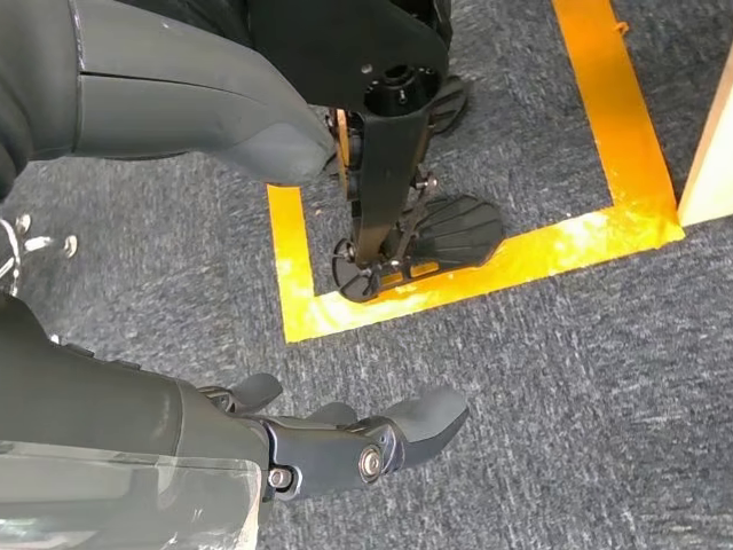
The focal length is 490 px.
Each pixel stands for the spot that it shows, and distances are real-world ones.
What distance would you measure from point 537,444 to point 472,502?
0.105 m

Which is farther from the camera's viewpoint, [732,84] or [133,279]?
[133,279]

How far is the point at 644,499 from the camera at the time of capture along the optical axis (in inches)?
20.68

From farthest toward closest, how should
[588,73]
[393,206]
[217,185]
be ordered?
[217,185], [588,73], [393,206]

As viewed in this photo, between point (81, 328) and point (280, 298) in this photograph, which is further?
point (81, 328)

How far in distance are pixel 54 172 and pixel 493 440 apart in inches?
44.60

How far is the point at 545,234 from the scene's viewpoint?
62.4 cm

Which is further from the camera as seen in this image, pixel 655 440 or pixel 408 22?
pixel 655 440

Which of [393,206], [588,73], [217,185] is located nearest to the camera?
[393,206]

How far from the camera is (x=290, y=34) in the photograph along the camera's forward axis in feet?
0.836

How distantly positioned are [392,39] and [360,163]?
0.455 feet

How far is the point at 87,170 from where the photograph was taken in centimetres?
106.7

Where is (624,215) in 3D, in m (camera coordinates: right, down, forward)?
(0.297, -0.068, 0.590)

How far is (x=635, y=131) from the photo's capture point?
0.604 m

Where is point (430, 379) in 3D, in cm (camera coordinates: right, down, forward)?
(8.1, 13.7, 64.8)

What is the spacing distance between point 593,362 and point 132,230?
843 mm

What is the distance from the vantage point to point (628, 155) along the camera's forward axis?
60.2 cm

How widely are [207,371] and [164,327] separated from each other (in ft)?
0.453

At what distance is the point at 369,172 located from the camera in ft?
1.338

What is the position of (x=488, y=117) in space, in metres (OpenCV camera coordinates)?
(0.165, -0.215, 0.688)

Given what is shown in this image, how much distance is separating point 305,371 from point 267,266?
0.187m

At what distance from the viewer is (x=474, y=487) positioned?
0.596m

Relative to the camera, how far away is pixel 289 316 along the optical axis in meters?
0.763
